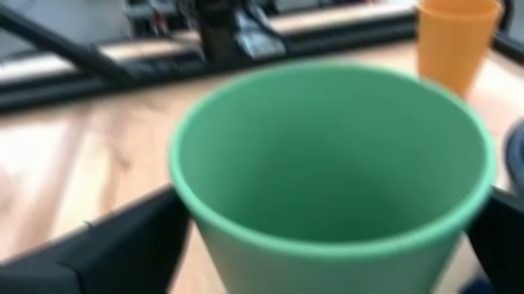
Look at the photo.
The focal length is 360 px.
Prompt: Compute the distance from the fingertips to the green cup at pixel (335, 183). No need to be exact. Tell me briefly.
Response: It's 2in.

